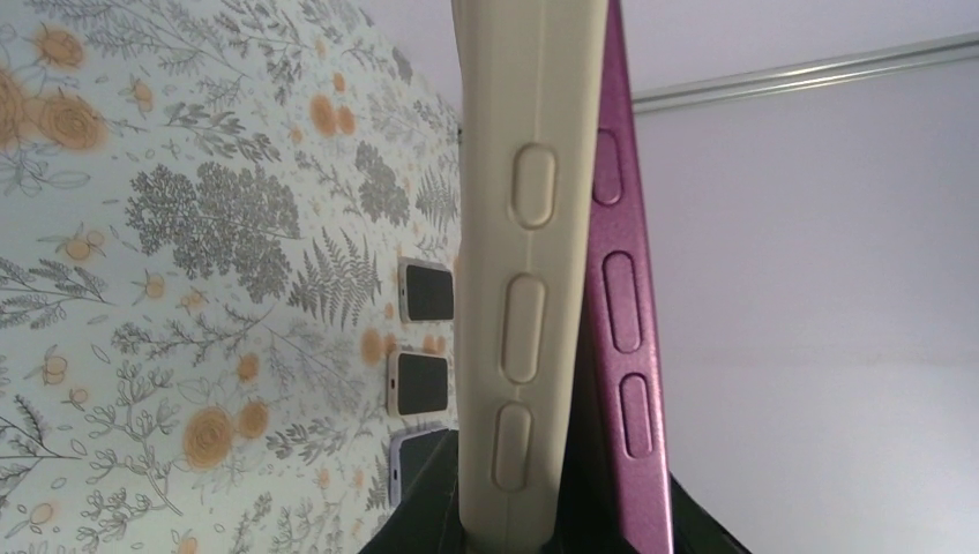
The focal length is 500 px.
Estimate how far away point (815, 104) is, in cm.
74.2
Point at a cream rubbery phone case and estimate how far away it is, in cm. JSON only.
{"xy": [531, 40], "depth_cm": 4.2}
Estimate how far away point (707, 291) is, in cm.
76.5
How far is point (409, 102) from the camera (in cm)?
67.5
